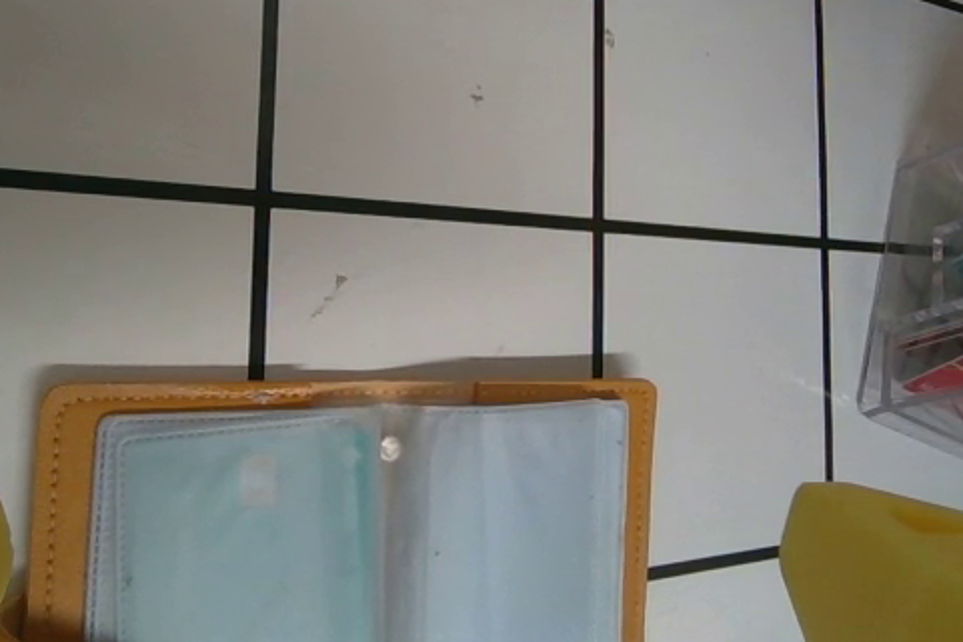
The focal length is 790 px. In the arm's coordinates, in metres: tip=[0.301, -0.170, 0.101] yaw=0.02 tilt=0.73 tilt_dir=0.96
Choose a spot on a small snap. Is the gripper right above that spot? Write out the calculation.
Small snap: pixel (389, 447)
Going straight down, the gripper lands at: (207, 426)
Gap right in the picture ≈ 0.042 m
Gap up in the picture ≈ -0.006 m
Picture right, in the arm's axes = (cos(yaw), sin(yaw)) = (cos(0.02), sin(0.02)) = (1.000, 0.020)
Picture up, in the arm's axes = (-sin(yaw), cos(yaw)) = (-0.020, 1.000)
Move = gap right × picture right + gap up × picture up = 0.042 × (1.000, 0.020) + (-0.006) × (-0.020, 1.000) = (0.042, -0.005) m
Goal = tip + move = (0.301, -0.170) + (0.042, -0.005) = (0.343, -0.175) m
Distance to move = √(0.042² + (-0.005)²) = 0.042 m
Lined up (within 0.02 m)? 0.042 ≥ 0.02, so no
